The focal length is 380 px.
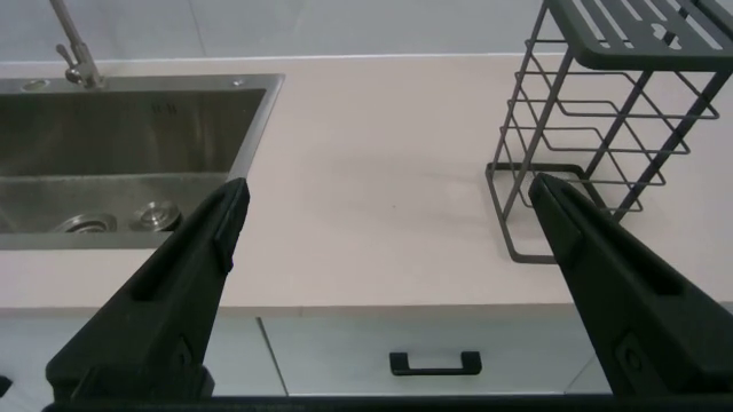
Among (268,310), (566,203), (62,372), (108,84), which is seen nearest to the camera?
(62,372)

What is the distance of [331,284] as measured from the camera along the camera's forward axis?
0.33m

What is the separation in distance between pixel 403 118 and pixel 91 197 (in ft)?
1.86

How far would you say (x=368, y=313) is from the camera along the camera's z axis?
31.9 cm

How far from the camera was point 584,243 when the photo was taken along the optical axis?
101mm

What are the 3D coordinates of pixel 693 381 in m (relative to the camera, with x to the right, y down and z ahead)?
(0.057, 0.030, 0.065)

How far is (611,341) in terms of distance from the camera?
0.291ft

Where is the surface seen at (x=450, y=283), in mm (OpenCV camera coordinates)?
(75, 65, 332)

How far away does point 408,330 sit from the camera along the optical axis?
0.36 meters

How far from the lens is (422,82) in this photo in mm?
638

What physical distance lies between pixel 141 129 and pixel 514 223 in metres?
0.63

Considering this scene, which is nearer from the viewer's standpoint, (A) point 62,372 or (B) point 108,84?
(A) point 62,372

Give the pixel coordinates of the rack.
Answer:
(608,126)

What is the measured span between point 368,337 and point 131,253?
9.58 inches

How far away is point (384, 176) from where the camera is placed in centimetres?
44.3

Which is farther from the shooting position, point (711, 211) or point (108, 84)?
point (108, 84)

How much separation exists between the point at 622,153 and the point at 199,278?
541 millimetres

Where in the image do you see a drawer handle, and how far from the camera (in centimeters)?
(436,371), 40.3 centimeters

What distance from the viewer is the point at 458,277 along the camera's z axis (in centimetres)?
33.7
